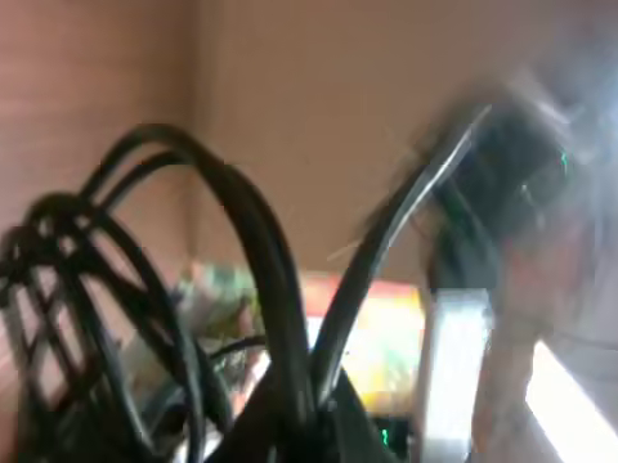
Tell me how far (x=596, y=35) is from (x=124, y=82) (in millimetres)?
800

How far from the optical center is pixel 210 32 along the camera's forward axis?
79.9cm

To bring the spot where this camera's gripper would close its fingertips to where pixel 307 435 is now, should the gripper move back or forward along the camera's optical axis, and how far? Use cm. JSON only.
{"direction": "back", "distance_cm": 2.8}

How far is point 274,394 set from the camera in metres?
0.071

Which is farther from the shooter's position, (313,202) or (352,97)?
(313,202)

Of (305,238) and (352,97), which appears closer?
(352,97)

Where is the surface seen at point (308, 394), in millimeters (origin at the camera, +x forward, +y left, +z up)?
(70, 0, -28)

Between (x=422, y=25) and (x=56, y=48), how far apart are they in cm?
62.1

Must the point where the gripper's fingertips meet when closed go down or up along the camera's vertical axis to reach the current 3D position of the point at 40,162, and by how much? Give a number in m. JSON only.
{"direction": "up", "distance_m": 0.099}

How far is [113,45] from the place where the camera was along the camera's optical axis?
1.577ft

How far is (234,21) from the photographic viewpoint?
2.590 ft

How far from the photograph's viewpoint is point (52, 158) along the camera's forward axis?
407mm

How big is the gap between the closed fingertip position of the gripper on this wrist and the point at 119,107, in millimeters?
522

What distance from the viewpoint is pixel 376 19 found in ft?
2.514

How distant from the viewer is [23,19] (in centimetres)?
33.9

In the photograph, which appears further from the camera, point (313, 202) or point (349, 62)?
point (313, 202)

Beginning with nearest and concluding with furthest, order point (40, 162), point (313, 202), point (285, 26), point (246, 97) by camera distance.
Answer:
point (40, 162)
point (285, 26)
point (246, 97)
point (313, 202)

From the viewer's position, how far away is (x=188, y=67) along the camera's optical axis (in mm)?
732

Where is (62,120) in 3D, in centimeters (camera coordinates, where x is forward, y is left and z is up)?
(41.2, 24.6, 11.1)

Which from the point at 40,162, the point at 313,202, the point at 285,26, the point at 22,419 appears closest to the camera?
the point at 40,162

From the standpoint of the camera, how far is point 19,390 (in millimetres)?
423

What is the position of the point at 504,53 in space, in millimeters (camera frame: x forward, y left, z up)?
(770, -362, 331)

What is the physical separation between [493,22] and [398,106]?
21.8 cm

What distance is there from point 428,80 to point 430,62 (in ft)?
0.106

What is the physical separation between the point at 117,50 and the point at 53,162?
167mm

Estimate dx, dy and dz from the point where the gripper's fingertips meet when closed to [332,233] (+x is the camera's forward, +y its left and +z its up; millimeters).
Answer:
(832, -54, 30)
